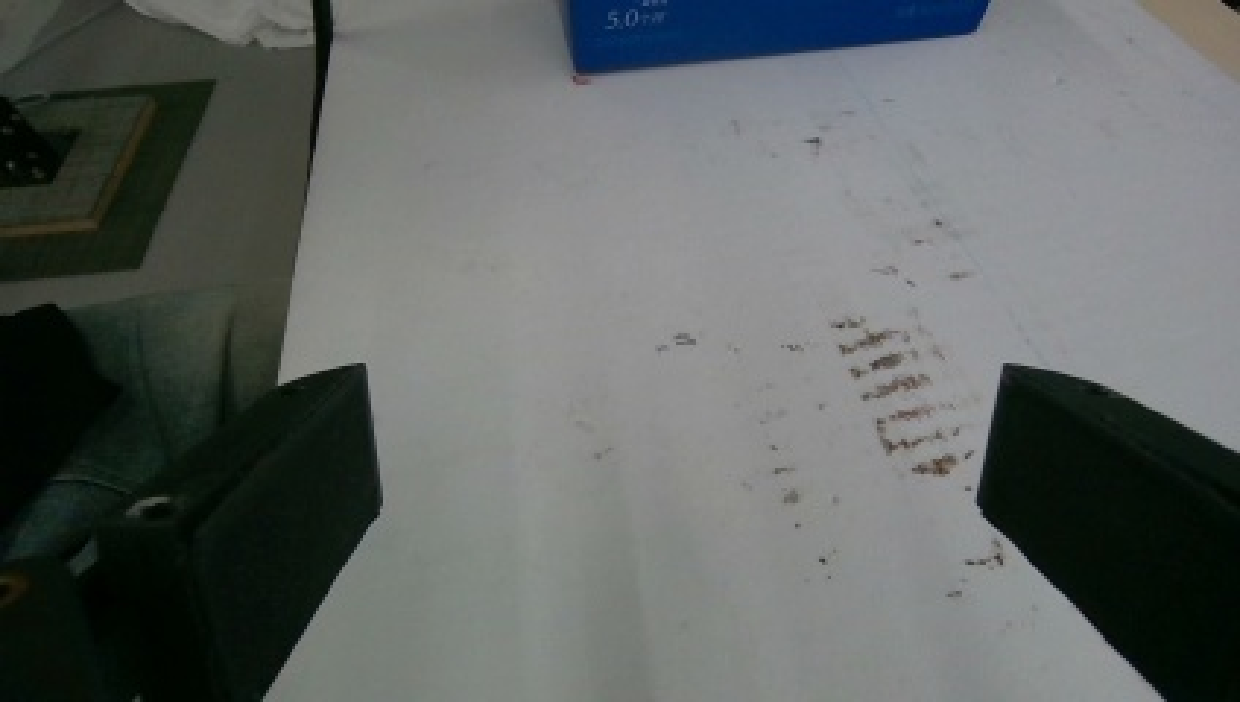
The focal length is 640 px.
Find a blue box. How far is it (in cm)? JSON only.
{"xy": [627, 33], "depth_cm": 34.6}
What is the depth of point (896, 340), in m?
0.26
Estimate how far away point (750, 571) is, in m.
0.21
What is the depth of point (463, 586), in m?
0.21
